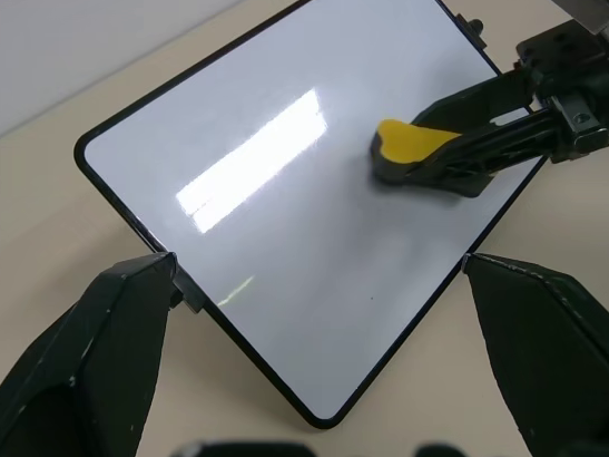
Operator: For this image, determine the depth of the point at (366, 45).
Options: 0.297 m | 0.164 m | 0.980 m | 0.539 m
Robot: 0.297 m
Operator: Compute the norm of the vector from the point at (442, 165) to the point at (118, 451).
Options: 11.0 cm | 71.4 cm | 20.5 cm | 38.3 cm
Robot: 20.5 cm
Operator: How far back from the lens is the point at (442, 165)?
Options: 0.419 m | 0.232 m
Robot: 0.232 m
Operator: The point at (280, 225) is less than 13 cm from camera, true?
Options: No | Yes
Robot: No
